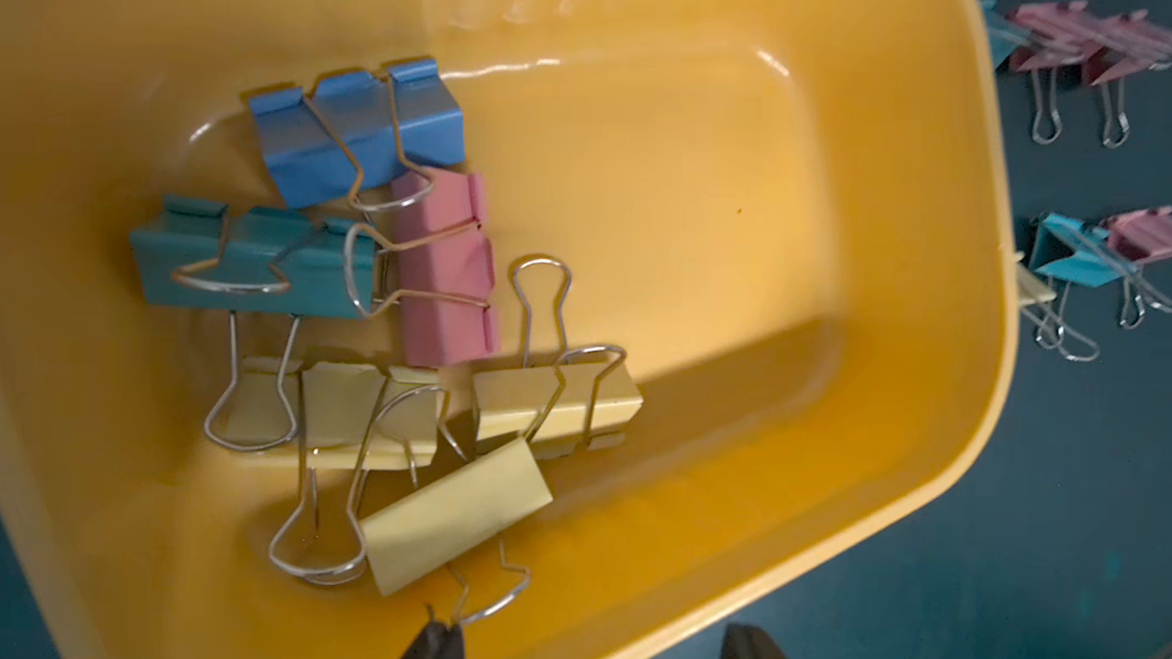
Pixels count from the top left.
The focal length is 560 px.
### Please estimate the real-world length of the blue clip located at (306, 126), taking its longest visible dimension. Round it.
2 inches.

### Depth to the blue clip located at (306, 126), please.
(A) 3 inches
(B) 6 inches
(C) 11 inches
B

